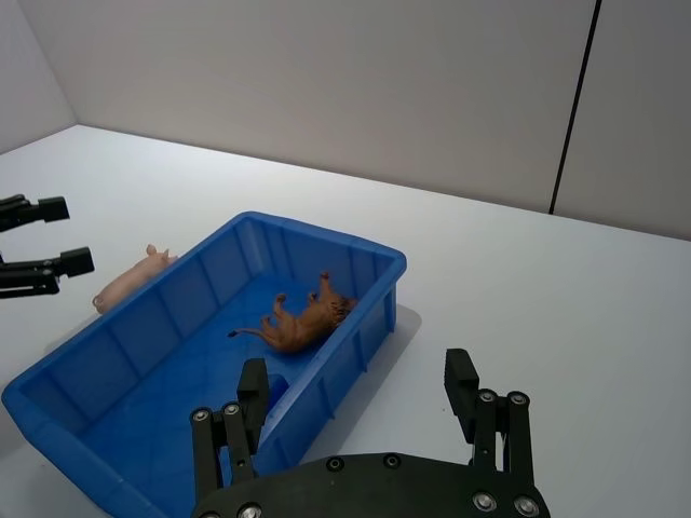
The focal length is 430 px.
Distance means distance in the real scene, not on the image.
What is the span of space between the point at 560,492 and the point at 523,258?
0.746 ft

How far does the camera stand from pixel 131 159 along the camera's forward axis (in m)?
0.720

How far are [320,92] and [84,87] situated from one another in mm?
575

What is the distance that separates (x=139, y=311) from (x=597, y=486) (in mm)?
341

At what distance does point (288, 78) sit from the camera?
57.5cm

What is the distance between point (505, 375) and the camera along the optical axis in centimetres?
32.8

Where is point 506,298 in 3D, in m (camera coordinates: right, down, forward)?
(0.150, 0.036, 0.389)

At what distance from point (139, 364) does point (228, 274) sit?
0.111 meters

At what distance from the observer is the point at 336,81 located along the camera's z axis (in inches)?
21.30

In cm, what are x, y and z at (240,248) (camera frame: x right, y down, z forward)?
(-10.1, -1.1, 41.6)

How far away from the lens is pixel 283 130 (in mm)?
633

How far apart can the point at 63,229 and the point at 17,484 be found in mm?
368

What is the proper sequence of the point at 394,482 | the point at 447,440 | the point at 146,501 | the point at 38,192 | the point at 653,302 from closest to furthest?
the point at 394,482 → the point at 146,501 → the point at 447,440 → the point at 653,302 → the point at 38,192

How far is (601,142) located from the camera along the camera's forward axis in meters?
0.419

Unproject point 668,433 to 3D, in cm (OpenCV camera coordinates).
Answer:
(21.5, 11.5, 27.9)

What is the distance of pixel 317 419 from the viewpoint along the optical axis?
29.2cm

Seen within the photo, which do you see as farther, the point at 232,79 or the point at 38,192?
the point at 38,192

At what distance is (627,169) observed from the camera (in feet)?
1.378

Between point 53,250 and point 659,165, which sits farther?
point 53,250

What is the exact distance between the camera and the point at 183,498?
27.6 centimetres

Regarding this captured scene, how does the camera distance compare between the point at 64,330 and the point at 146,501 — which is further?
the point at 64,330

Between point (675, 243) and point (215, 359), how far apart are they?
0.454m

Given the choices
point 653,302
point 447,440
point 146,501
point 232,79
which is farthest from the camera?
point 232,79
